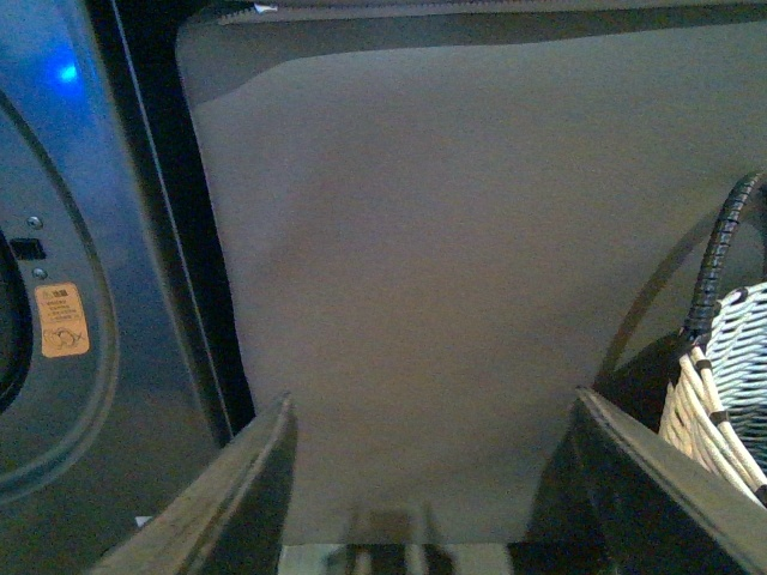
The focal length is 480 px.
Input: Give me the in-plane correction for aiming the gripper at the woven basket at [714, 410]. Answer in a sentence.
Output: Jog 14.8 cm to the right and 8.9 cm down.
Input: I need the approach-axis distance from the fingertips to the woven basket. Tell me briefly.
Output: About 9.0 cm, forward only.
